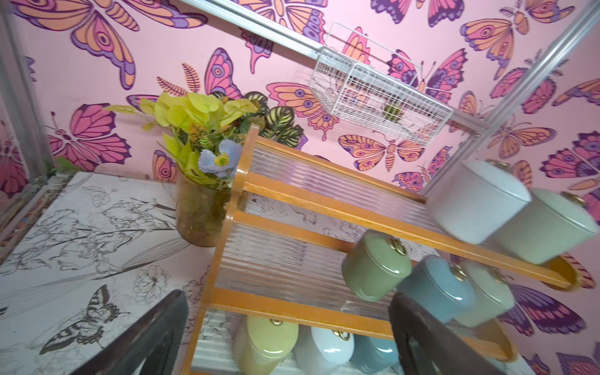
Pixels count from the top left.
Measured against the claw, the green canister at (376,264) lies right.
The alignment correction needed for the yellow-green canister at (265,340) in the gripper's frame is 3.2 centimetres to the left and 20.5 centimetres down.
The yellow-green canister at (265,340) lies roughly 22.8 centimetres from the fingertips.
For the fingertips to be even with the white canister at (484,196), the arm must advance 13.9 centimetres.
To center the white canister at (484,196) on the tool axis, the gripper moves 21.6 centimetres to the right and 2.8 centimetres down.
